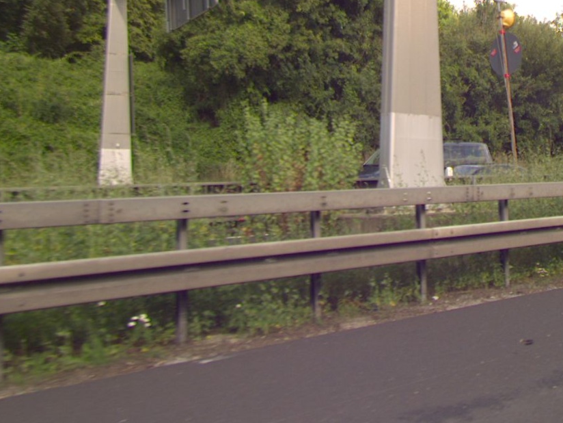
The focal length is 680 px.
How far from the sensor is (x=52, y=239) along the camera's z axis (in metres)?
6.47

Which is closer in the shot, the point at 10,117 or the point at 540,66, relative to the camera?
the point at 10,117

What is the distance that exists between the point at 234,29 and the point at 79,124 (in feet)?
22.1

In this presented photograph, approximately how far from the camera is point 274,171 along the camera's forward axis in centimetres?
834

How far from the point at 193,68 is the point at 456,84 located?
501 inches

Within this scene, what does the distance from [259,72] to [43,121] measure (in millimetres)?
8160

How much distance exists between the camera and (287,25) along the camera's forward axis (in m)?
26.8

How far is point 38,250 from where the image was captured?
639cm

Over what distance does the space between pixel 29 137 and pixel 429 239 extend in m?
20.8

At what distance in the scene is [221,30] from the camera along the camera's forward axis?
2759 cm

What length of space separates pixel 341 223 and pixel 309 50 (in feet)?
70.7

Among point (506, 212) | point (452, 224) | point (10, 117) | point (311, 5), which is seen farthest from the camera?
point (311, 5)

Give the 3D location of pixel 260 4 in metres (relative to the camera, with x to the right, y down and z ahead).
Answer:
(-0.83, -8.14, 27.95)

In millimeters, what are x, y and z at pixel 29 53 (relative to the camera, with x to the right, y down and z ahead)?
(-12409, -7753, 36951)

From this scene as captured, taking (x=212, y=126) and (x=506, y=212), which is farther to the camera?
(x=212, y=126)

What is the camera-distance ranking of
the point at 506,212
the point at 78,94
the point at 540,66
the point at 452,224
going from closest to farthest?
the point at 452,224
the point at 506,212
the point at 78,94
the point at 540,66

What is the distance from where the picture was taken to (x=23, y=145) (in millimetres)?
24789

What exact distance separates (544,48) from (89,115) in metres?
23.3

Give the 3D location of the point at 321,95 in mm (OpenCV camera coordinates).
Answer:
(1733, -4745, 29063)

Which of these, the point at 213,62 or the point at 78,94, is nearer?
the point at 213,62

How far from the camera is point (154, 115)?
97.6 ft

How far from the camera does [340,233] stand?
711cm

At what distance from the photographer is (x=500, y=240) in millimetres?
7335
